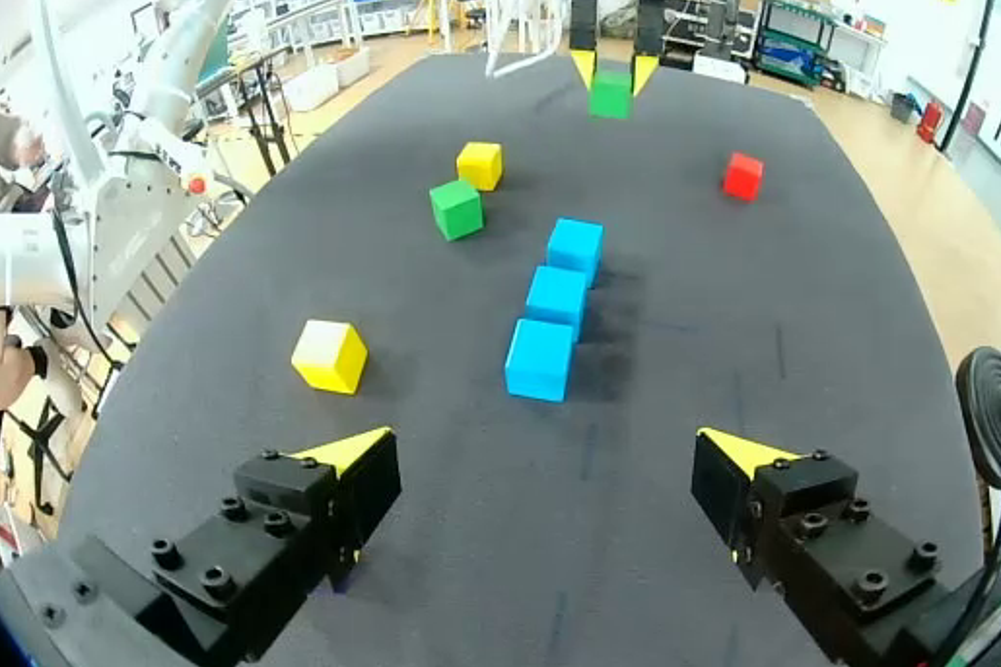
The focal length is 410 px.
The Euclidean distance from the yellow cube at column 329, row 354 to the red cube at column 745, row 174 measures 13.7 inches.
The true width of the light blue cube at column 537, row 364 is 1.2 inches.
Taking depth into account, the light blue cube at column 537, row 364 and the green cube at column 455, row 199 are 5.8 inches apart.
